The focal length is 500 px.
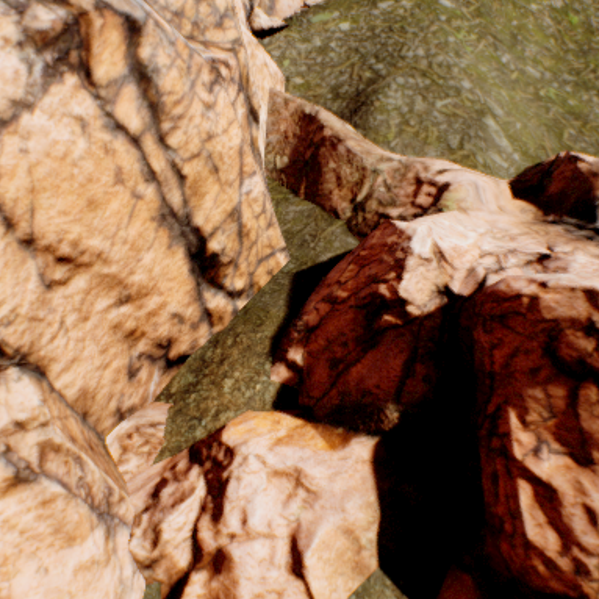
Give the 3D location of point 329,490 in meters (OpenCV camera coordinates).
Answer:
(0.76, 5.05, 13.65)

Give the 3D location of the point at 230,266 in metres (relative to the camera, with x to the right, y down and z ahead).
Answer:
(-2.52, -1.23, 18.00)

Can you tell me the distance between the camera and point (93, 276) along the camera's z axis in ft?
41.9

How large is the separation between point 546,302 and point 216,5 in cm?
1318

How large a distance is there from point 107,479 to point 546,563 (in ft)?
33.6

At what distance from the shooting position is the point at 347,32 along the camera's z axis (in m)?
30.8

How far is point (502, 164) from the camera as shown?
79.9ft

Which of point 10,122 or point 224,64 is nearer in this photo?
point 10,122

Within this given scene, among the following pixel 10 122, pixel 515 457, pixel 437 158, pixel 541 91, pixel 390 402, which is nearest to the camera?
pixel 10 122

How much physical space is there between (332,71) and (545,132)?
12.2m

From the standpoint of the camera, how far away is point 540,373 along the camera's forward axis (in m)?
12.2

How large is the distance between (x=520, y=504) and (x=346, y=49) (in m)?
27.1

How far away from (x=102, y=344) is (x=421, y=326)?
9.25 metres

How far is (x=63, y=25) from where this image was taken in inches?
404

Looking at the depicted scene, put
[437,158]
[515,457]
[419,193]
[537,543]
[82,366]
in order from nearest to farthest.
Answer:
[537,543]
[515,457]
[82,366]
[419,193]
[437,158]

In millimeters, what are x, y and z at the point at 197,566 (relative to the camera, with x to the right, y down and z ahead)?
(-2562, 6631, 12755)

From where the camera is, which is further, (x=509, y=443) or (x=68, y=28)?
(x=509, y=443)

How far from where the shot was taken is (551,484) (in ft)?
37.2

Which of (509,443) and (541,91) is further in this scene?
(541,91)

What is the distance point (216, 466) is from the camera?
46.5 feet

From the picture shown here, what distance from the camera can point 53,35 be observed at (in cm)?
1018

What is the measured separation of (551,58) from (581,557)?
31.4 metres

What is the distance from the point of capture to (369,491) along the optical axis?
45.2ft
